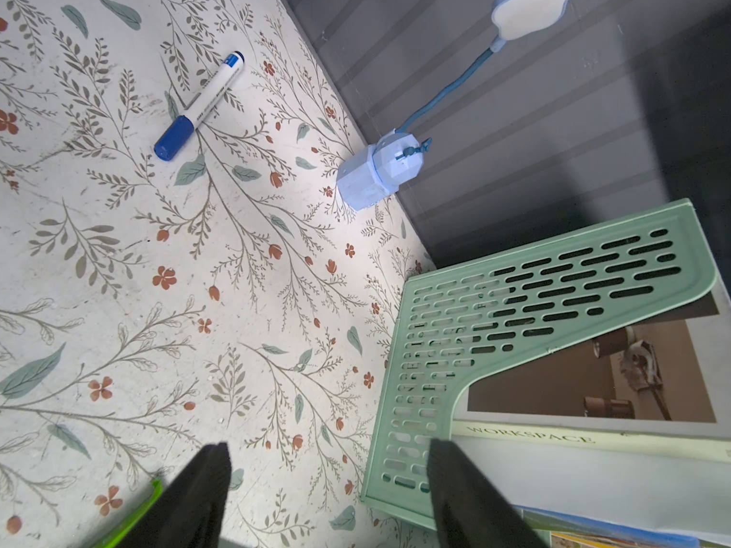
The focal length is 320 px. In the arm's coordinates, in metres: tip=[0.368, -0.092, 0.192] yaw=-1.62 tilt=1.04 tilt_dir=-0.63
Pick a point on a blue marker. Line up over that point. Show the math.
Blue marker: pixel (173, 140)
Going straight down, the gripper lands at: (144, 425)
Error right in the image ≈ -0.016 m, after correcting for the viewing angle (in raw pixels, the point is right of the landing spot)
Error up in the image ≈ 0.197 m
Image right, in the arm's axes = (cos(yaw), sin(yaw)) = (cos(-1.62), sin(-1.62)) = (-0.049, -0.999)
Image up, in the arm's axes = (-sin(yaw), cos(yaw)) = (0.999, -0.049)
Move = error right × image right + error up × image up = -0.016 × (-0.049, -0.999) + 0.197 × (0.999, -0.049) = (0.198, 0.006) m
Target = tip + move = (0.368, -0.092) + (0.198, 0.006) = (0.566, -0.086) m
Distance to move = √(0.198² + 0.006²) = 0.198 m
Lined up before moving (within 0.02 m)? 0.198 ≥ 0.02, so no
